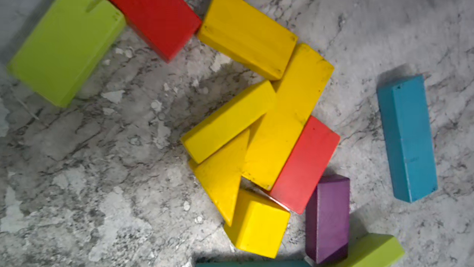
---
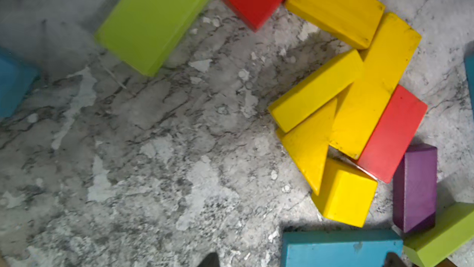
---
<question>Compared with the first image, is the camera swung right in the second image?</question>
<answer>No</answer>
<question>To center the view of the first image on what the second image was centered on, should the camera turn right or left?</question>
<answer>Left</answer>
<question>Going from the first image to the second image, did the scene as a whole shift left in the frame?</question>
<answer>No</answer>
